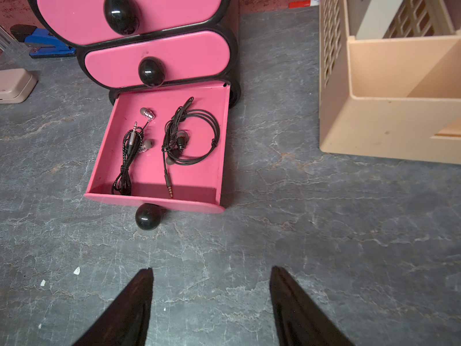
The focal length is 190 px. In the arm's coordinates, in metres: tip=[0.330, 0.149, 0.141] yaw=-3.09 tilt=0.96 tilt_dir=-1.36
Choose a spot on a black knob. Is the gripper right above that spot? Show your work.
Black knob: pixel (120, 12)
Going straight down, the gripper lands at: (235, 279)
Gap right in the picture: about -0.070 m
Gap up in the picture: about 0.188 m
Picture right, in the arm's axes = (cos(yaw), sin(yaw)) = (cos(-3.09), sin(-3.09)) = (-0.999, -0.052)
Picture up, in the arm's axes = (-sin(yaw), cos(yaw)) = (0.052, -0.999)
Move = gap right * picture right + gap up * picture up = -0.070 * (-0.999, -0.052) + 0.188 * (0.052, -0.999) = (0.080, -0.184) m
Goal = tip + move = (0.330, 0.149) + (0.080, -0.184) = (0.410, -0.035) m
Length of the move = sqrt(0.080^2 + (-0.184)^2) = 0.201 m
Lined up (within 0.02 m)? 0.201 >= 0.02, so no
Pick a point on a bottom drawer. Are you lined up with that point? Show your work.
Bottom drawer: pixel (195, 179)
Going straight down, the gripper lands at: (235, 279)
Gap right in the picture: about -0.045 m
Gap up in the picture: about 0.107 m
Picture right, in the arm's axes = (cos(yaw), sin(yaw)) = (cos(-3.09), sin(-3.09)) = (-0.999, -0.052)
Picture up, in the arm's axes = (-sin(yaw), cos(yaw)) = (0.052, -0.999)
Move = gap right * picture right + gap up * picture up = -0.045 * (-0.999, -0.052) + 0.107 * (0.052, -0.999) = (0.051, -0.105) m
Goal = tip + move = (0.330, 0.149) + (0.051, -0.105) = (0.381, 0.044) m
Length of the move = sqrt(0.051^2 + (-0.105)^2) = 0.117 m
Lined up (within 0.02 m)? 0.117 >= 0.02, so no
